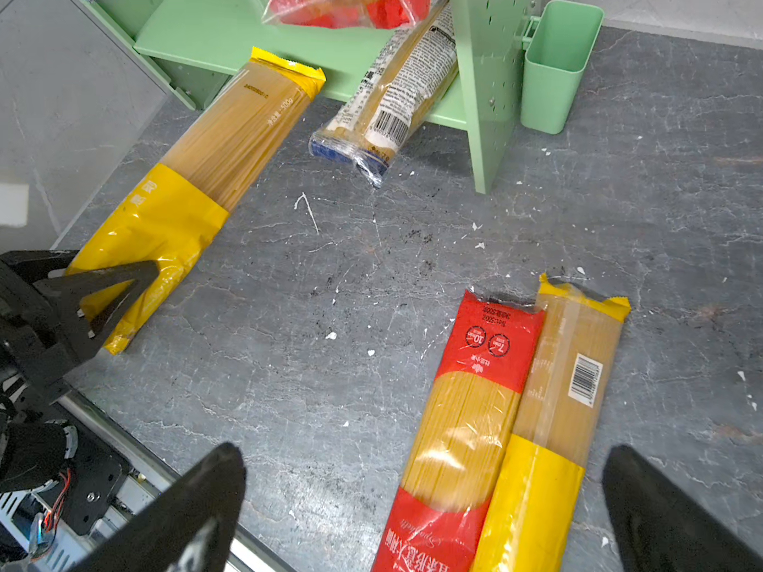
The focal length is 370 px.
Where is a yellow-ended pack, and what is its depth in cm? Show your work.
Pixel: (542, 474)
Endpoints: (514, 428), (589, 446)
Apparent span = sqrt((589 - 514)^2 + (446 - 428)^2) = 77 px
Physical span: about 6.6 cm
Depth = focal length * physical span / apparent span = 370 * 6.6 / 77 = 31.7 cm
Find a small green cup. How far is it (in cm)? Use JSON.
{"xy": [567, 30], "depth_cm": 42.4}
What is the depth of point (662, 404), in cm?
34.3
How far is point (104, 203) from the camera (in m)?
0.572
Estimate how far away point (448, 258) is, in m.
0.434
